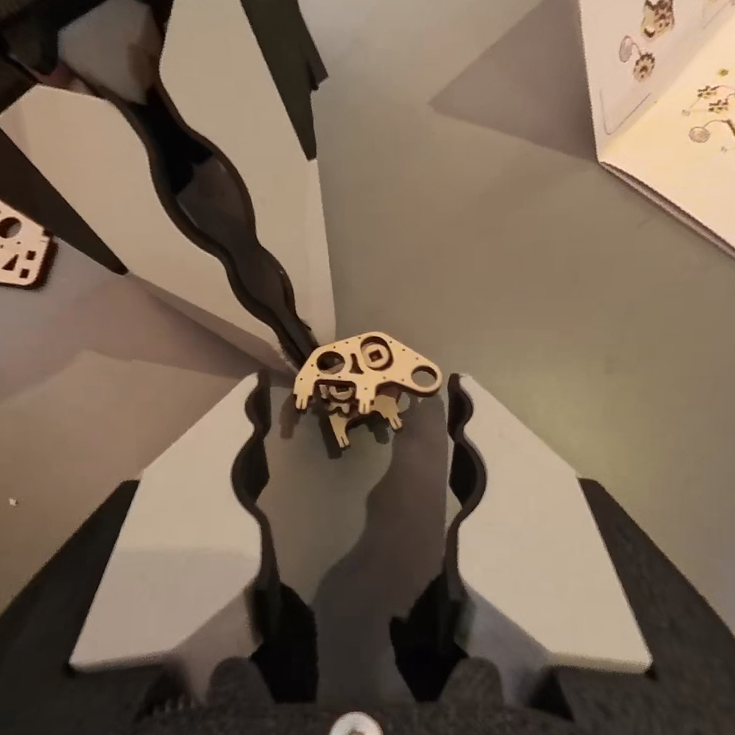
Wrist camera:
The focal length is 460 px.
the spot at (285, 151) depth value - 13.1 cm
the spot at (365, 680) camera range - 13.3 cm
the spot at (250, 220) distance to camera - 13.5 cm
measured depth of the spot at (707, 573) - 14.4 cm
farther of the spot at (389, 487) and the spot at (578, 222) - the spot at (578, 222)
